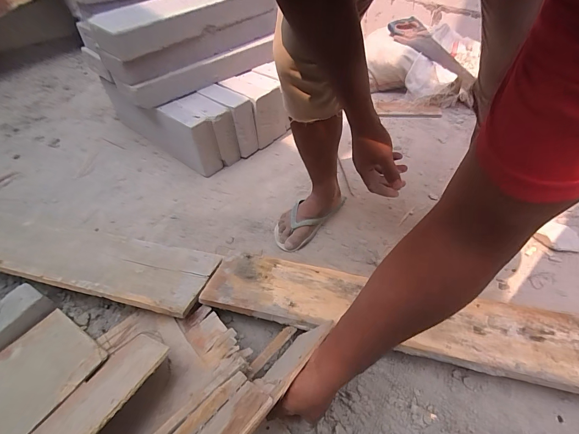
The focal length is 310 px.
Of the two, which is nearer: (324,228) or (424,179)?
(324,228)

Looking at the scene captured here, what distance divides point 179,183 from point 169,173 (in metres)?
0.076

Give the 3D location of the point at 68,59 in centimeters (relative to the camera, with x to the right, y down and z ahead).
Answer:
(-130.1, -92.7, 181.7)

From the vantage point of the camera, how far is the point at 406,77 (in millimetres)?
1267

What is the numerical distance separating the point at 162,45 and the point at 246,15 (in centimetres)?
33.2

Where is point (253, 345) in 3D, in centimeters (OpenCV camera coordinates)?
(-7.8, 27.9, 66.7)

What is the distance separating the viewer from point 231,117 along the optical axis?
0.986 meters

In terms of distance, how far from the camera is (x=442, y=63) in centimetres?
120.3

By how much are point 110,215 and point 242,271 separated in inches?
19.97

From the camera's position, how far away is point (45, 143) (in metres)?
1.225

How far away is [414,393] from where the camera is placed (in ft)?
1.954

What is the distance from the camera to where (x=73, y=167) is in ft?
3.617

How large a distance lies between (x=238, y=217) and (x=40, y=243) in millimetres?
507

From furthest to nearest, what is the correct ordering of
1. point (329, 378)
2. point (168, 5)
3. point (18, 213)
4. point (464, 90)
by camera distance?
point (464, 90), point (168, 5), point (18, 213), point (329, 378)

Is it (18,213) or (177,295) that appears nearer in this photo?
(177,295)

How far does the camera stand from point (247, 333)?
0.692 metres

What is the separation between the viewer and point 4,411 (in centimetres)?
55.8

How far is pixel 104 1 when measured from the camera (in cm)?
96.4

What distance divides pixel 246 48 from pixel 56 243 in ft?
2.831

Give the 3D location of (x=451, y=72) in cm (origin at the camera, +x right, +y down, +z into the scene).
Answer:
(61.2, -54.5, 116.5)

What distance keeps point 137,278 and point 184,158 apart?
0.515m

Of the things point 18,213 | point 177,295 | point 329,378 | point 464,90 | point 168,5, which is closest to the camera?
point 329,378

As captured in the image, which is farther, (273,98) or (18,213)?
(273,98)
